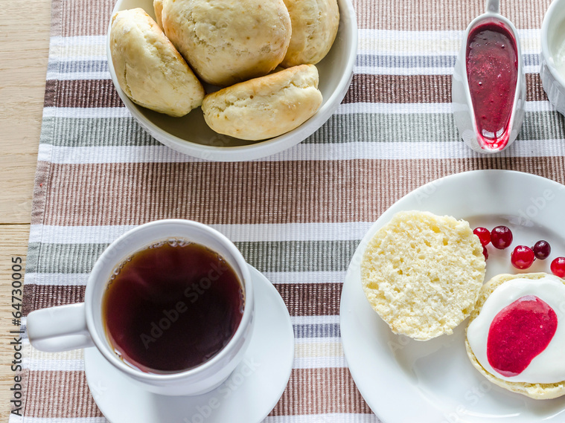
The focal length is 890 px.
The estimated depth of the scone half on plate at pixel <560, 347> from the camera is 490 mm.
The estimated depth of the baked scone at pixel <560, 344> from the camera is 491 mm.
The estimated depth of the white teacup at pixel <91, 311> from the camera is 426 mm.
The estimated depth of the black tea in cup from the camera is 455 mm.
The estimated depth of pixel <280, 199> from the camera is 540 mm.
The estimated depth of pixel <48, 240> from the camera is 532 mm.
